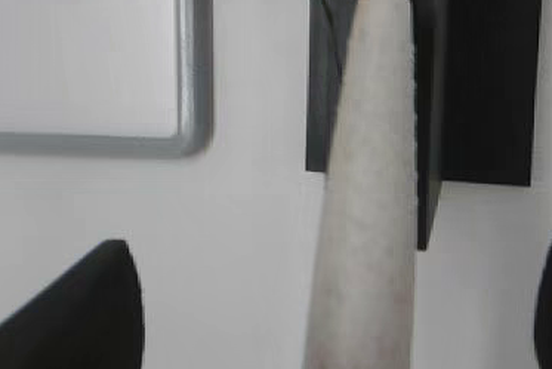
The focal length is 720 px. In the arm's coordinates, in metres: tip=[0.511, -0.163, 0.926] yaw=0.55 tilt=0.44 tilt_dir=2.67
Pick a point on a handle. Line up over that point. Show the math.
Handle: at (370, 304)
Where the gripper would land: (342, 295)
Offset right in the picture ~ 0.005 m
Offset up in the picture ~ -0.001 m
Picture right, in the arm's axes = (cos(yaw), sin(yaw)) = (cos(0.55), sin(0.55)) = (0.853, 0.523)
Picture up, in the arm's axes = (-sin(yaw), cos(yaw)) = (-0.523, 0.853)
Move = offset right * picture right + offset up * picture up = 0.005 * (0.853, 0.523) + (-0.001) * (-0.523, 0.853) = (0.005, 0.002) m
Goal = tip + move = (0.511, -0.163) + (0.005, 0.002) = (0.516, -0.161) m
Distance to move = sqrt(0.005**2 + 0.002**2) = 0.005 m
Lined up already (within 0.02 m)? 0.005 < 0.02, so yes
